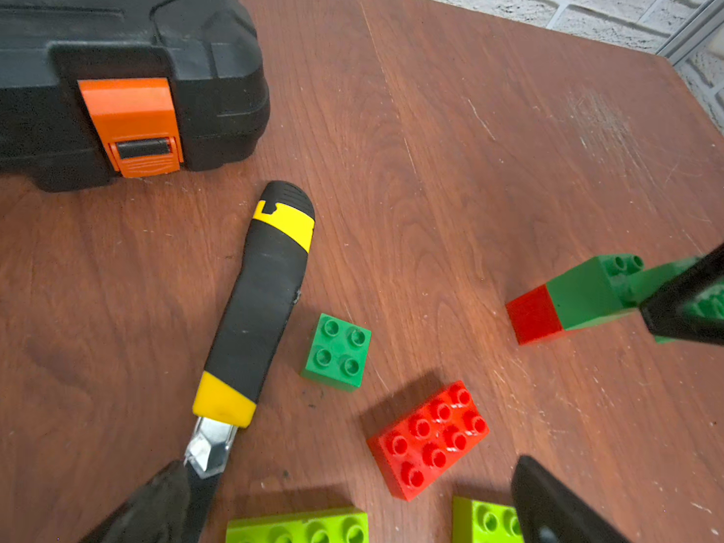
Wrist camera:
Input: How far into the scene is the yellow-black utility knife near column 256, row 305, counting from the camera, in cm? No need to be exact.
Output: 18 cm
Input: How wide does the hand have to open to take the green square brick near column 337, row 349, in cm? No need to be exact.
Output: 3 cm
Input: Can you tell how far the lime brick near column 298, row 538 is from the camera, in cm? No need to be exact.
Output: 14 cm
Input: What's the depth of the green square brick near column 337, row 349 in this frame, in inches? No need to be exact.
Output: 7 in
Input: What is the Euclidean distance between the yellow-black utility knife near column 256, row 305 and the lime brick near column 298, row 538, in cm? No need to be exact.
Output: 10 cm
